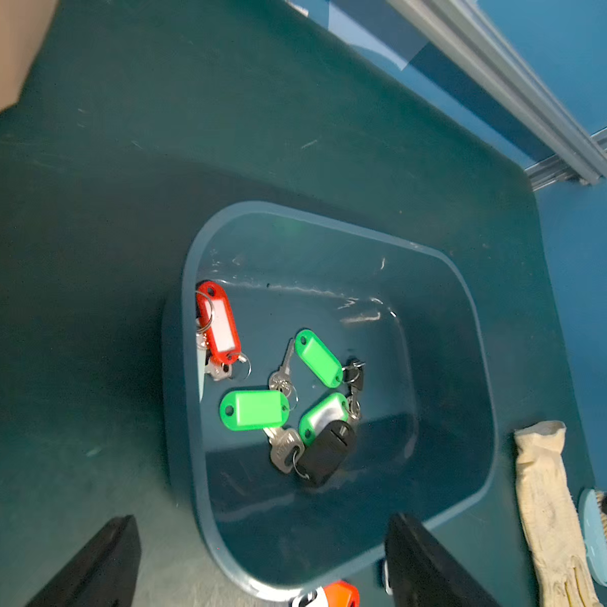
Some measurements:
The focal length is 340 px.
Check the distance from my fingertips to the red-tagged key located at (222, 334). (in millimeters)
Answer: It measures 110 millimeters.
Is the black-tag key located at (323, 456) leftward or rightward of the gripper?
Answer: Right!
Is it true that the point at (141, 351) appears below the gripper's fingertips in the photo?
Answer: No.
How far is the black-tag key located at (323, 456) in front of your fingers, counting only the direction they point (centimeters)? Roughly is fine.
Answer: Estimated 10 centimeters.
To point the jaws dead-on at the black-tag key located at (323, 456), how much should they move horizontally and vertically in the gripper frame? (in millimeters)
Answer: Move 39 millimeters right and 85 millimeters down.
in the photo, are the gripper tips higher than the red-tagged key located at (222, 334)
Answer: No.
